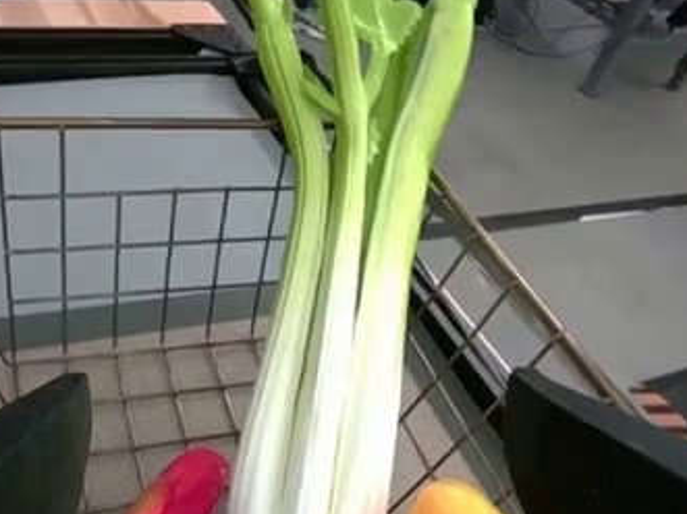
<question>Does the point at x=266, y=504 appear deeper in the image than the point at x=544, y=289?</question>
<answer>No.</answer>
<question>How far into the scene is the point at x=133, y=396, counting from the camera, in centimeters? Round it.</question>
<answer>32</answer>
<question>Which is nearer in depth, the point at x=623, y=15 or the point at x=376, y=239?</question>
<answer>point at x=376, y=239</answer>
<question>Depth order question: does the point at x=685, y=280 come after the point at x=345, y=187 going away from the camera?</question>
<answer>Yes.</answer>
